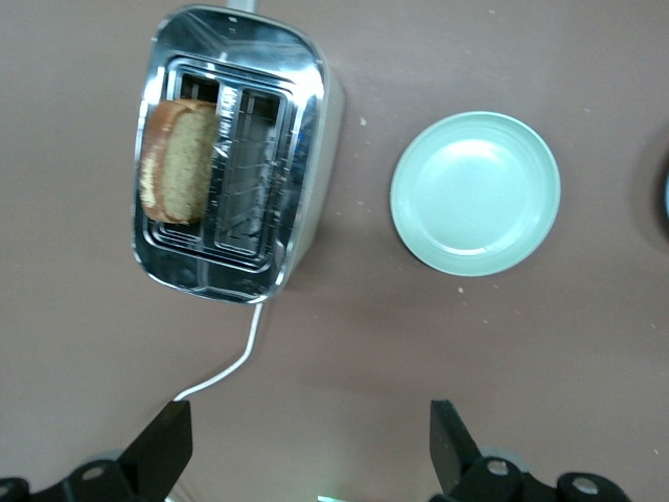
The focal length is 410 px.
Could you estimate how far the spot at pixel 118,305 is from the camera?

Close to 60.0 cm.

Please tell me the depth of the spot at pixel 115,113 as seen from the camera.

The depth is 52.5 cm.

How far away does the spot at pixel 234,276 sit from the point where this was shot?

Approximately 37.4 cm.

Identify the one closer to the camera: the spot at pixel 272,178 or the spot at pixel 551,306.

The spot at pixel 272,178.

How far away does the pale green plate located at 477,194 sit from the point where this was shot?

The pale green plate located at 477,194 sits about 50.7 cm away.

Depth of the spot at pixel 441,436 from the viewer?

That's 13.2 cm.

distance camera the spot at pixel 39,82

Approximately 52.4 cm.

